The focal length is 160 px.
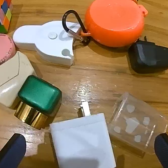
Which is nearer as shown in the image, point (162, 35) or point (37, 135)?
point (37, 135)

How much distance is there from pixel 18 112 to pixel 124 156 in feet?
0.407

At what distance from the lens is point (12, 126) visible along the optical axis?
0.156 m

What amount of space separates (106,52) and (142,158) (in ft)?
0.464

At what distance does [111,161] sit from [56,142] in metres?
0.053

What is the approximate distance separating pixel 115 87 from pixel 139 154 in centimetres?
8.7

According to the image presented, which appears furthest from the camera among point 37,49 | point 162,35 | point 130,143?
point 162,35

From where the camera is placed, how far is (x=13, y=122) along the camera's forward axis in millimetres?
158

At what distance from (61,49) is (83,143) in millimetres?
104

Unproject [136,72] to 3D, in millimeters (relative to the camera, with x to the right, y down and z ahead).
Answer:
(68, -15, 196)

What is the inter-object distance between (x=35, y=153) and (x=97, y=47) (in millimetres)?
150

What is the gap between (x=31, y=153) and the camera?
149mm

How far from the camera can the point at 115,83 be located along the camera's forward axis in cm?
18.7

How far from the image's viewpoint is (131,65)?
7.70 inches

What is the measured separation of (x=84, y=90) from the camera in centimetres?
18.0

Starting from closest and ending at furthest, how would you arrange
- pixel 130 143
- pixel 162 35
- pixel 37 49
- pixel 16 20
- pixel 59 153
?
pixel 59 153
pixel 130 143
pixel 37 49
pixel 16 20
pixel 162 35

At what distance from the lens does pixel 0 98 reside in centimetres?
14.2

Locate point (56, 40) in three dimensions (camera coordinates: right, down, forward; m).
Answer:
(-0.032, -0.050, 0.174)

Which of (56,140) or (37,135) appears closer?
(56,140)

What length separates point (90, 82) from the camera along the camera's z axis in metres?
0.184

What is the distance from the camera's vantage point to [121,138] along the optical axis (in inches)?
6.02

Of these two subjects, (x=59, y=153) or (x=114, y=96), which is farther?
(x=114, y=96)

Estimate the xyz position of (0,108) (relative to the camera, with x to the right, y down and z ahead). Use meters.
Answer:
(-0.096, 0.028, 0.160)
